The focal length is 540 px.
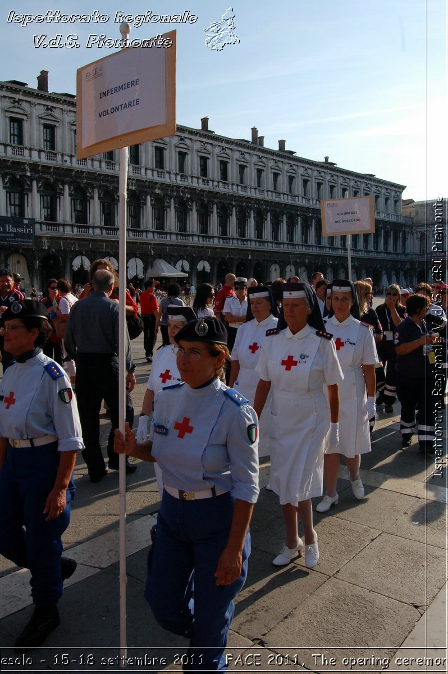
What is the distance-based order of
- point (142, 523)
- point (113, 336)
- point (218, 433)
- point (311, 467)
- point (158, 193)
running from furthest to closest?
point (158, 193)
point (113, 336)
point (142, 523)
point (311, 467)
point (218, 433)

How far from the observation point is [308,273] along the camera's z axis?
55844mm

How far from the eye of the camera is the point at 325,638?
2812mm

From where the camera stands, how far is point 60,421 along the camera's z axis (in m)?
2.84

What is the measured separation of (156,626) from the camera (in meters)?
2.92

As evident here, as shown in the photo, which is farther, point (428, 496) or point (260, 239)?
point (260, 239)

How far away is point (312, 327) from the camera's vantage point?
3.66 m

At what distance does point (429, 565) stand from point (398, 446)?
2.81m

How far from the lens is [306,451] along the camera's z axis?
3.50 metres

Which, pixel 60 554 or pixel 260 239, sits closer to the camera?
pixel 60 554

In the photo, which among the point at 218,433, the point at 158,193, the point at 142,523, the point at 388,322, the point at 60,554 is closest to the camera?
the point at 218,433

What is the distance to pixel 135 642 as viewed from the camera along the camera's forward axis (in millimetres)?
2781

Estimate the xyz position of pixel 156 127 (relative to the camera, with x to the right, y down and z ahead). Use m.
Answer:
(-0.33, -1.03, 2.66)

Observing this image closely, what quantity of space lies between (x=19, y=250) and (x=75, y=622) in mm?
33769

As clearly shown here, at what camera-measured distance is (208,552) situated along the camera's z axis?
227cm

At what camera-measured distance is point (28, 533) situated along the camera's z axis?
283 centimetres

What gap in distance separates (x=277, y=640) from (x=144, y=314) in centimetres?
1048

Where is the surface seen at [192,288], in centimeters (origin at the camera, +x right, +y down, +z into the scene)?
(-224, -346, 3906)

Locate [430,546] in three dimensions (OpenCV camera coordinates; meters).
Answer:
(1.47, 1.49, 3.86)

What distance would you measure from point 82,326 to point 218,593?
3.37 metres

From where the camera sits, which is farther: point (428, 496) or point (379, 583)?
point (428, 496)

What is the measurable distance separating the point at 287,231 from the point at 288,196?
3404mm

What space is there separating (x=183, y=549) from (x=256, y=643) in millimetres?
861
